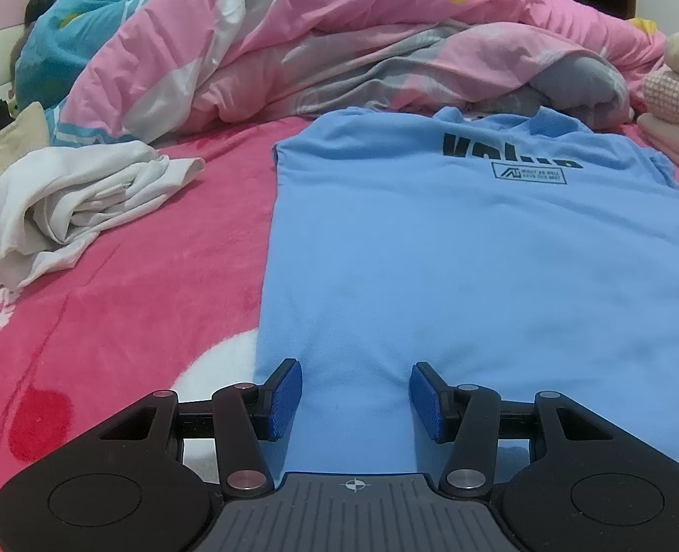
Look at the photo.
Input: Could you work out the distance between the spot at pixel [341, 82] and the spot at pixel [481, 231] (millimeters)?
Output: My estimate is 330 millimeters.
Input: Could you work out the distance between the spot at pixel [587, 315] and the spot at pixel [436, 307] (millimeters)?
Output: My estimate is 85 millimeters.
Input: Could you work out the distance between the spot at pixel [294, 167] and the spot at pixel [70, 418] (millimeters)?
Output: My estimate is 259 millimeters.
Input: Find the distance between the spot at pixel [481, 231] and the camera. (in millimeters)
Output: I'd estimate 230 millimeters.
